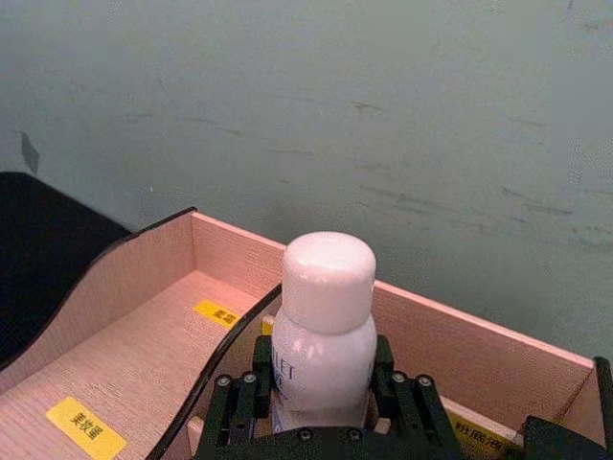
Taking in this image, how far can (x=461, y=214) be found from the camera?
0.261m

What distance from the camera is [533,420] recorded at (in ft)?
0.511

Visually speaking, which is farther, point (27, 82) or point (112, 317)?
point (27, 82)

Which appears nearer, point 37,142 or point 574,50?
point 574,50

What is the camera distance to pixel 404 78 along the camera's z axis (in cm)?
24.6

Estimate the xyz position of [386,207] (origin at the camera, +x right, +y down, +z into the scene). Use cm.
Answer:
(6.4, -1.7, 29.2)

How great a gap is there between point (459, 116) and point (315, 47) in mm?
114

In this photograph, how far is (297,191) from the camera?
337mm

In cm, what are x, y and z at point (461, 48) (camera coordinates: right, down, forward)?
(9.3, -10.7, 22.1)

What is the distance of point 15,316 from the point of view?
1.241 ft

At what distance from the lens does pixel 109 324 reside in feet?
0.850

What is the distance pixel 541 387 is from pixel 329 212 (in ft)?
0.634

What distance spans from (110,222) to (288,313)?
1.649ft

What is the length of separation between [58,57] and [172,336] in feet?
1.403

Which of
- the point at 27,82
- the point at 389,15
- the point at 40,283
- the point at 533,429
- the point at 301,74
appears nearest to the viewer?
the point at 533,429

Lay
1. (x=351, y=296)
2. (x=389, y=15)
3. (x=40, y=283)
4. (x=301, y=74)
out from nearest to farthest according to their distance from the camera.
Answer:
(x=351, y=296)
(x=389, y=15)
(x=301, y=74)
(x=40, y=283)

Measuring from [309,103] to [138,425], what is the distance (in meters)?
0.243

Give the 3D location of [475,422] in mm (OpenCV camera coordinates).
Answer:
(76, 85, 165)

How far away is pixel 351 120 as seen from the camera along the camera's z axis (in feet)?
0.920

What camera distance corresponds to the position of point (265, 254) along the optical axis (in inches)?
10.56

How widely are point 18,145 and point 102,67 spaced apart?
362mm

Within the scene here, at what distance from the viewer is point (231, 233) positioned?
0.915ft
